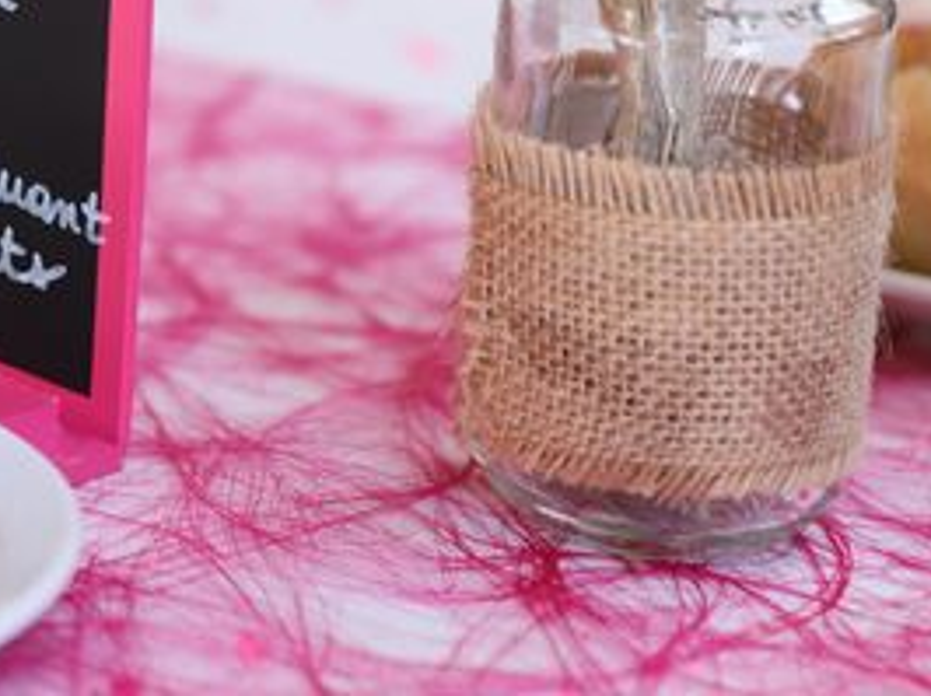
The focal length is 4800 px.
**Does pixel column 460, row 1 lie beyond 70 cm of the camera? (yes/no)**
Yes.

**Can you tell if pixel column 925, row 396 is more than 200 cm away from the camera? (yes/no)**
No.

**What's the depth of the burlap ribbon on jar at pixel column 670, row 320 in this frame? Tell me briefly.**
79.1 cm from the camera.

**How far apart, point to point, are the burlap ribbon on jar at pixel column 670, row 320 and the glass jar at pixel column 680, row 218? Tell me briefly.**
Best guess: 1.8 cm.

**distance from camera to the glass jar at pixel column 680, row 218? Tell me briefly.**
Somewhere near 78.7 cm.

